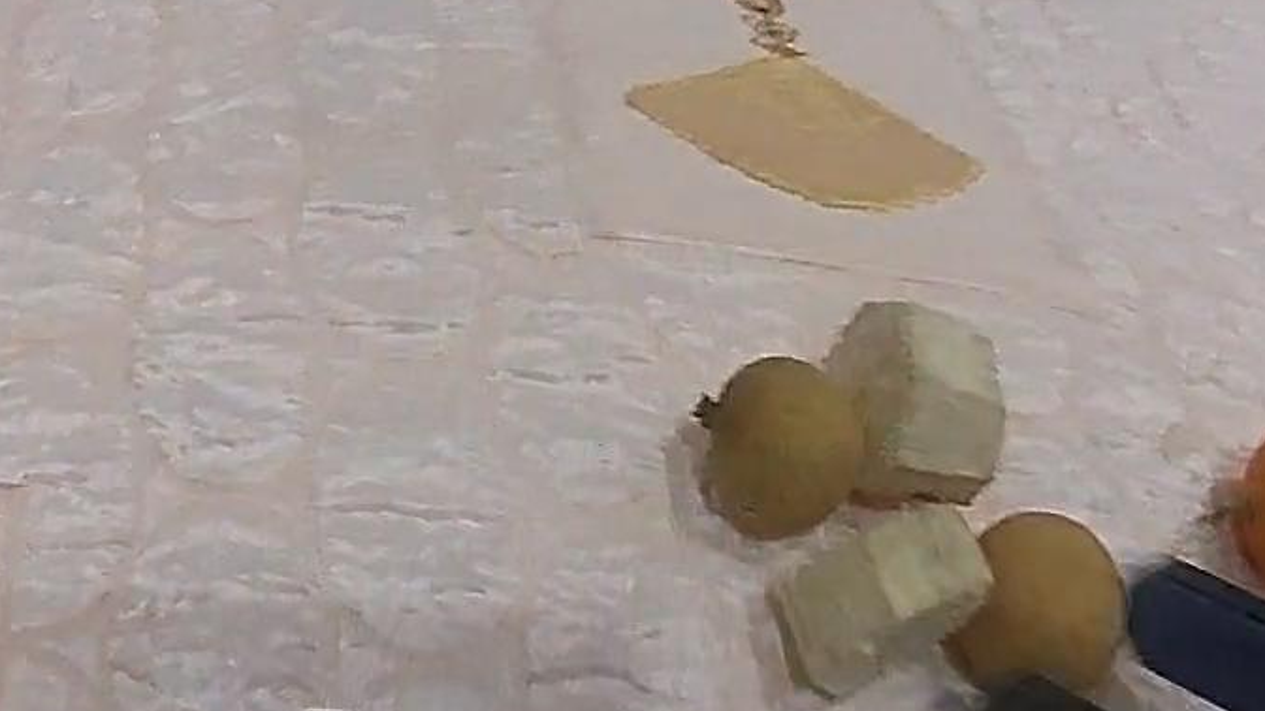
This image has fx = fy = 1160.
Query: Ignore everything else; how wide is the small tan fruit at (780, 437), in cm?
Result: 2.6 cm
